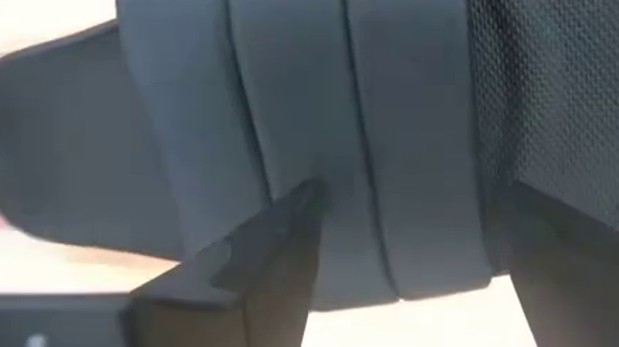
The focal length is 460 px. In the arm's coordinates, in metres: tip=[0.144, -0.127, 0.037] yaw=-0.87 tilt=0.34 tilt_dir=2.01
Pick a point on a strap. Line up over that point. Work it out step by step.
Strap: pixel (395, 265)
Spot straight below the gripper: (419, 192)
Error right in the picture ≈ -0.006 m
Error up in the picture ≈ -0.022 m
Picture right, in the arm's axes = (cos(yaw), sin(yaw)) = (cos(-0.87), sin(-0.87)) = (0.645, -0.764)
Picture up, in the arm's axes = (-sin(yaw), cos(yaw)) = (0.764, 0.645)
Move = error right × picture right + error up × picture up = -0.006 × (0.645, -0.764) + (-0.022) × (0.764, 0.645) = (-0.021, -0.010) m
Target = tip + move = (0.144, -0.127) + (-0.021, -0.010) = (0.123, -0.137) m
Distance to move = √((-0.021)² + (-0.010)²) = 0.023 m
Lined up to begin with (within 0.02 m)? 0.023 ≥ 0.02, so no
